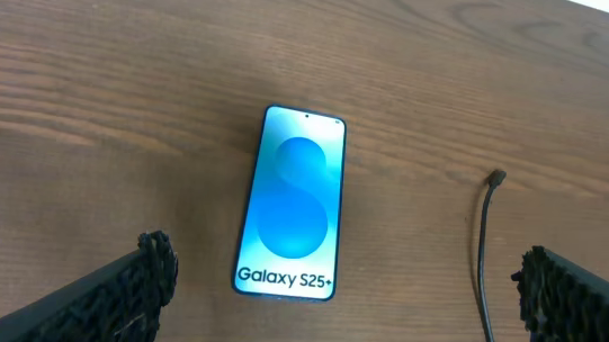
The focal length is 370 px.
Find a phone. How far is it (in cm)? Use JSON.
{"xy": [285, 268], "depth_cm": 26.7}
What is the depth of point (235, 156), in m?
0.301
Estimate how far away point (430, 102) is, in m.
0.398
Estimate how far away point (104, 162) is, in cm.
26.7
